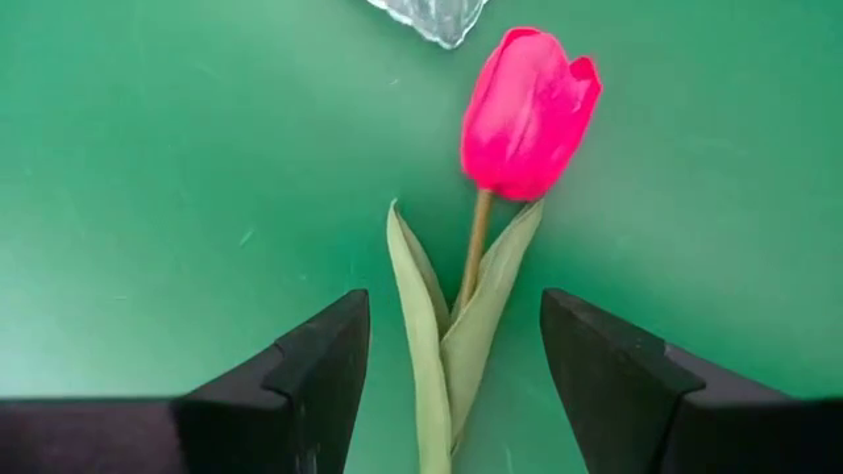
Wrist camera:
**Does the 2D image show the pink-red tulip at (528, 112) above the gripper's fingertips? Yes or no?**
yes

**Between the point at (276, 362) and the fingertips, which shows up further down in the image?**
the point at (276, 362)

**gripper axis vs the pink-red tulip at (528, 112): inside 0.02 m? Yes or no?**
no

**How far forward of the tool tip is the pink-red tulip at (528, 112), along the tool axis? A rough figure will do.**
2 cm

